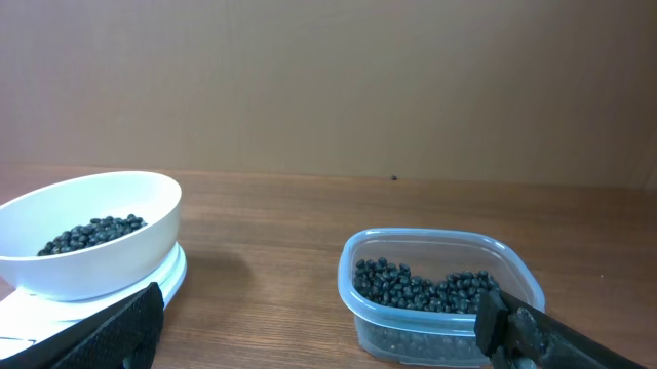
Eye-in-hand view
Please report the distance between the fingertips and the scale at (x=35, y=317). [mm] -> 331
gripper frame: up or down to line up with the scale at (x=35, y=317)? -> down
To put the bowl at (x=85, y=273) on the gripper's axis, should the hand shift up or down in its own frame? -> down
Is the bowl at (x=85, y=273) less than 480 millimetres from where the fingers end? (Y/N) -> Y.
